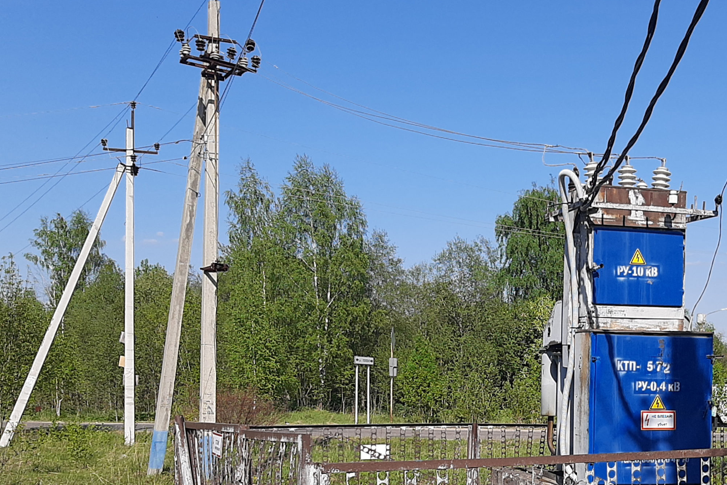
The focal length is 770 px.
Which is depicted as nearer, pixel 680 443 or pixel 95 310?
pixel 680 443

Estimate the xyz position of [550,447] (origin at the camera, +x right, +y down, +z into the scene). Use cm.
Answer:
(193, 212, 793)

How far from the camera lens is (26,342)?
64.4ft

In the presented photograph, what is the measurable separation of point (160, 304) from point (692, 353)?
25.8m

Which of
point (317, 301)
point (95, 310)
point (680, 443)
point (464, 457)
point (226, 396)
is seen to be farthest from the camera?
point (95, 310)

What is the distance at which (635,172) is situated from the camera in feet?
25.5

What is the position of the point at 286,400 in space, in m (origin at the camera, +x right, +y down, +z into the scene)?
(-3.47, 7.08, 34.13)

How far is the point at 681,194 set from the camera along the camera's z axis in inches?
301

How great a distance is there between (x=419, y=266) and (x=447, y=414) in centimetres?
1836

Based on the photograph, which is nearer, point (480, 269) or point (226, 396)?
point (226, 396)

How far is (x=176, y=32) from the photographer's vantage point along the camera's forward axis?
42.5 ft

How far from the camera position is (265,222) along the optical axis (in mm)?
36500

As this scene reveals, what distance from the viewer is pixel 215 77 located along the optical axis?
13293 millimetres

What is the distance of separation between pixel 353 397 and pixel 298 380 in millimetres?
3683

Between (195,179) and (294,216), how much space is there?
73.2 ft

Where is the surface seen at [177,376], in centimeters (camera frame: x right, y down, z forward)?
(-756, 541, 3079)

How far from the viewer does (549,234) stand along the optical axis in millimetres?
39245

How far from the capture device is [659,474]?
23.4 ft

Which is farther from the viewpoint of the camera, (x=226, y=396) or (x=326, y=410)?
(x=326, y=410)

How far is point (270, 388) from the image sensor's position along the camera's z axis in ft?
104

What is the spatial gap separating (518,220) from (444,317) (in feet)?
25.7

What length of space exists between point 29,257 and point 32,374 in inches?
1224

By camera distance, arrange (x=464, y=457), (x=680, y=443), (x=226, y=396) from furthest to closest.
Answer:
(x=226, y=396), (x=464, y=457), (x=680, y=443)
